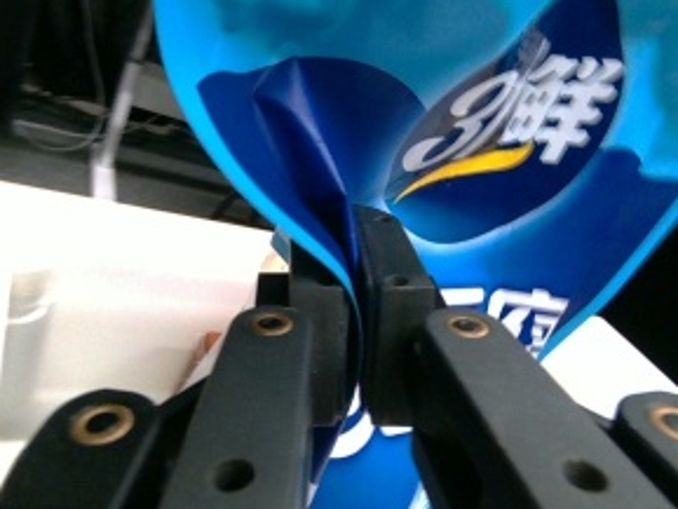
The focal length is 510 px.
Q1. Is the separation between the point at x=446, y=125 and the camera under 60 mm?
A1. No

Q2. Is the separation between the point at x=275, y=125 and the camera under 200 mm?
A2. Yes

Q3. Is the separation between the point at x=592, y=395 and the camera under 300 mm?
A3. No

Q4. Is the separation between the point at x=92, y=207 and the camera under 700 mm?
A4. Yes

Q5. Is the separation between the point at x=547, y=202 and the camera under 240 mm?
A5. Yes

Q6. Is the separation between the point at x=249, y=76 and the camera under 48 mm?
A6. No

